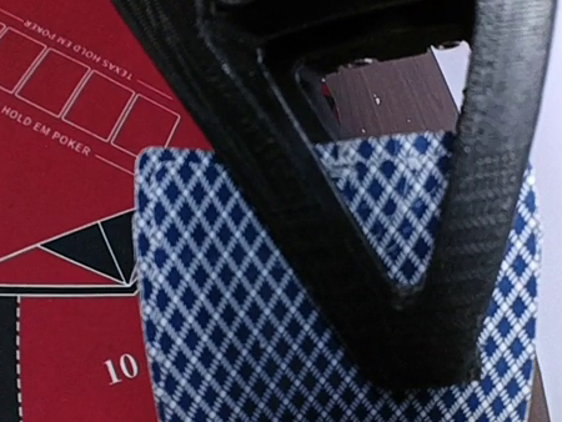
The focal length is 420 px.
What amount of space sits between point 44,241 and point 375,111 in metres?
0.333

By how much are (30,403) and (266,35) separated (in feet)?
0.721

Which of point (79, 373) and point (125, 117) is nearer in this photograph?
point (79, 373)

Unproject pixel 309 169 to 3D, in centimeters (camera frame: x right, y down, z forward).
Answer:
(0.4, -0.6, 5.8)

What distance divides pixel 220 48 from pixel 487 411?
0.217ft

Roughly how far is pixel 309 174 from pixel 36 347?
0.686 ft

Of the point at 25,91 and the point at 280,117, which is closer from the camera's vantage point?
the point at 280,117

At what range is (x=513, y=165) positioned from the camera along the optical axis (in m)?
0.049

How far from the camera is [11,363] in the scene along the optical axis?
18.5 centimetres

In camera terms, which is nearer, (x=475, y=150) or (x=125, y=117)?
(x=475, y=150)

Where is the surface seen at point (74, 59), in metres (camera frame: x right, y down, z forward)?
(-0.146, -0.106, 0.261)

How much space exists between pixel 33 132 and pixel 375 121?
315mm

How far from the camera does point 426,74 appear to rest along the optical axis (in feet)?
1.708

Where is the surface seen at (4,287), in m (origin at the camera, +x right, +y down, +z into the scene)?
(-0.153, 0.039, 0.197)

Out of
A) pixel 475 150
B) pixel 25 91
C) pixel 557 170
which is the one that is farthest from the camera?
pixel 557 170

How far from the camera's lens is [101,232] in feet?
0.781

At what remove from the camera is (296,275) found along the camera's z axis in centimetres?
6.0

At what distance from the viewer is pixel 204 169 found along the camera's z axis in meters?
0.060

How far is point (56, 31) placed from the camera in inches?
10.18

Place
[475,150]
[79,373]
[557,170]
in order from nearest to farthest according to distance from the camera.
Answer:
[475,150] → [79,373] → [557,170]

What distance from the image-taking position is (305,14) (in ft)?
0.186

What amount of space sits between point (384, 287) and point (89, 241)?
0.217 m

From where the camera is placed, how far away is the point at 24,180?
220mm
